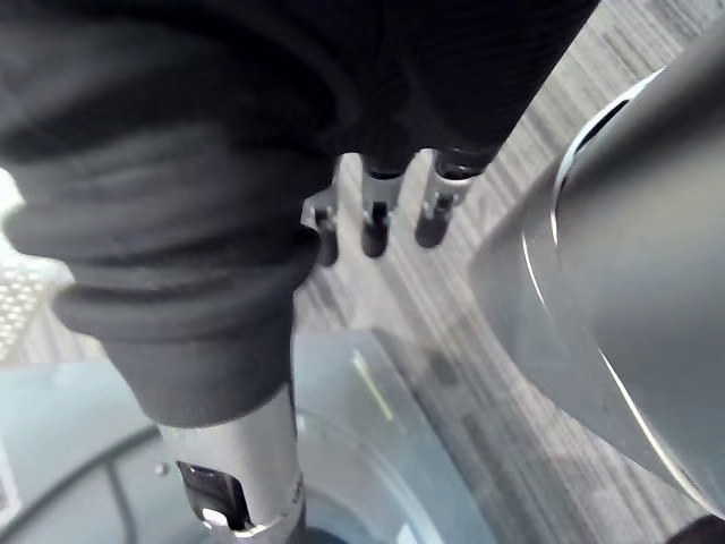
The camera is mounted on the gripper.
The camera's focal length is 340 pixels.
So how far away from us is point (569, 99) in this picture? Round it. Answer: about 53 cm
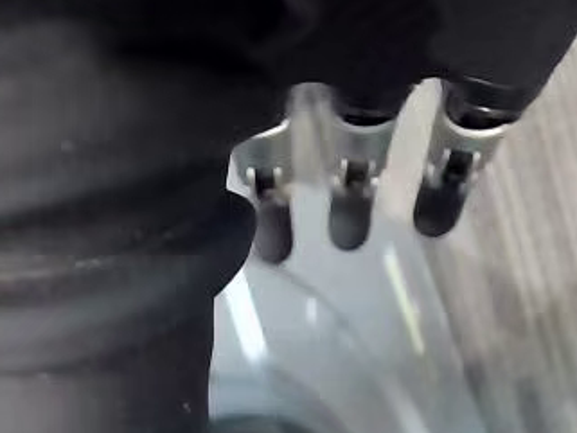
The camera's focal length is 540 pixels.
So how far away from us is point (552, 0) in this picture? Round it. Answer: about 7 cm
